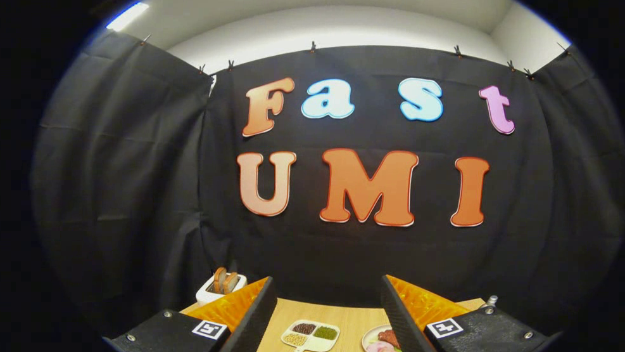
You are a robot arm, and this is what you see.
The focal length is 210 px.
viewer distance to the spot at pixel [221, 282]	20.4 in
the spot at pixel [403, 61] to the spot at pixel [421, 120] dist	14.2 in
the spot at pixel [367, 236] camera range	29.7 in
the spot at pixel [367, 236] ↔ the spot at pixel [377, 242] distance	1.8 in
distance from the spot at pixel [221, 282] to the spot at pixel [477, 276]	40.0 in
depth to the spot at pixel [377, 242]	29.1 in
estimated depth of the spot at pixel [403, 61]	30.0 in
